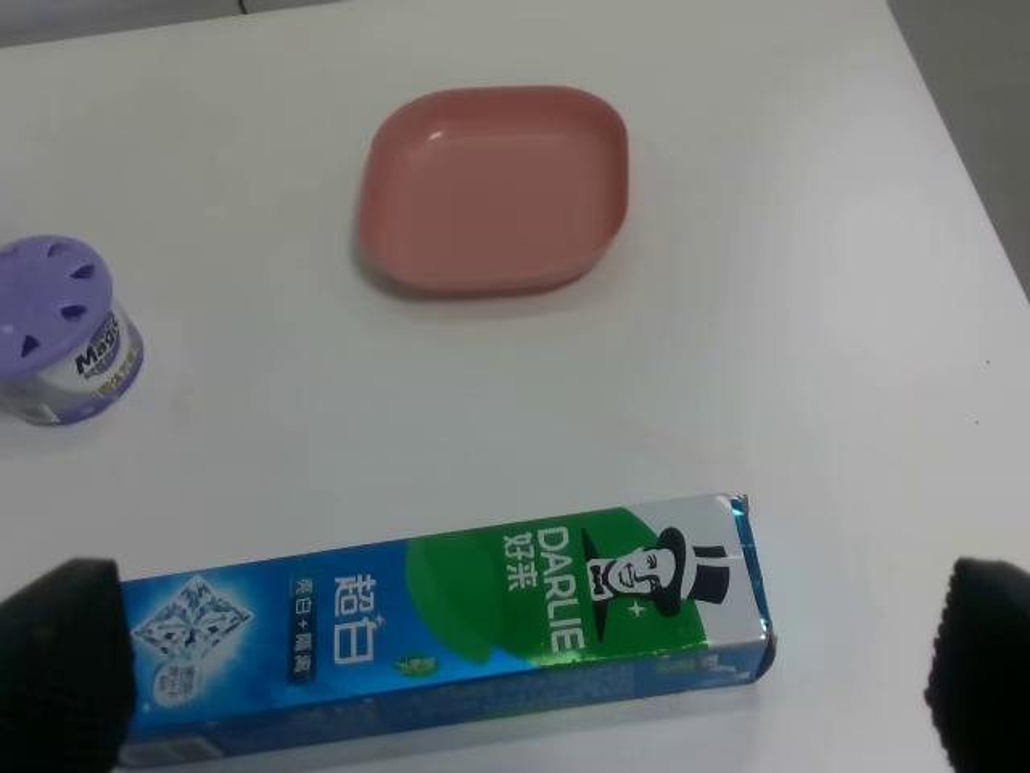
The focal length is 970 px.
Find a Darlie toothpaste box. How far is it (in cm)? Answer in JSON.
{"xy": [453, 630], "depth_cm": 34.0}
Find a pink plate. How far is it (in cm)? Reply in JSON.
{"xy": [494, 192], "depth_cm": 51.9}
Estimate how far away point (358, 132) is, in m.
0.565
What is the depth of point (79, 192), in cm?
55.9
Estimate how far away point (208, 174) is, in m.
0.557
